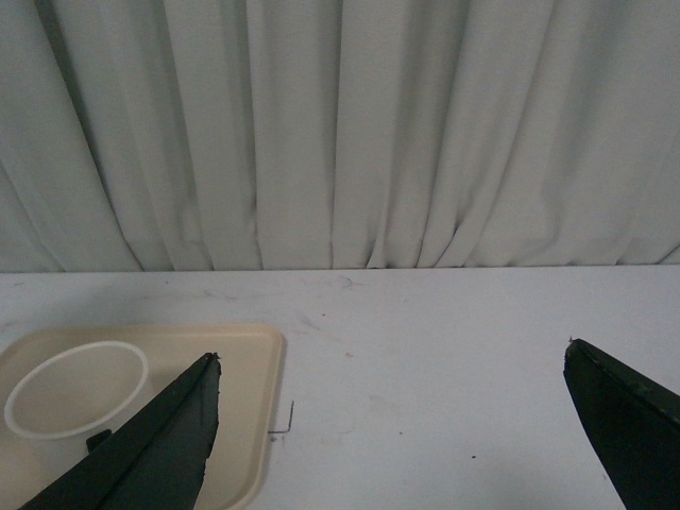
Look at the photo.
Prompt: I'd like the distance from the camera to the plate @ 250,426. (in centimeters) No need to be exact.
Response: approximately 39 cm

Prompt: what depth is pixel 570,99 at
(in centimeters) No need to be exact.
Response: approximately 49 cm

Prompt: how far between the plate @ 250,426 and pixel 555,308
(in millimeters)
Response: approximately 409 mm

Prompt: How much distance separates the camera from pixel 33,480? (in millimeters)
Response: approximately 347 mm

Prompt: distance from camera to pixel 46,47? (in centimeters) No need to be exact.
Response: approximately 45 cm

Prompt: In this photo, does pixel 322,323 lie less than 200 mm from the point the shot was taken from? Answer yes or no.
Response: no

